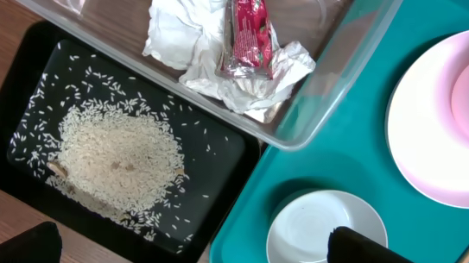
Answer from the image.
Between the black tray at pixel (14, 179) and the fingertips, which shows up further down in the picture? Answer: the fingertips
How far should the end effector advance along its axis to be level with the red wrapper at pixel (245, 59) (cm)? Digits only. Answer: 19.2
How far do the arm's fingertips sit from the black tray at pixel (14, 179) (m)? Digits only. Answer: 0.320
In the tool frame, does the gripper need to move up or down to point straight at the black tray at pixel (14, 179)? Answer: down
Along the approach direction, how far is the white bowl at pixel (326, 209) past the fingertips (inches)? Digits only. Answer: 7.2
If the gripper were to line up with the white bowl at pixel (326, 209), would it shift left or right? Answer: right
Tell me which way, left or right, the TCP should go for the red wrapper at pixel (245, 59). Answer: right
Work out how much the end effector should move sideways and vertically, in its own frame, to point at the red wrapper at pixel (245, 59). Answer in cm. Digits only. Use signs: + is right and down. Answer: [4.5, -2.4]
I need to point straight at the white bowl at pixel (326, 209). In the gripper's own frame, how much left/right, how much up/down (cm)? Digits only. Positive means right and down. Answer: [15.1, 14.3]
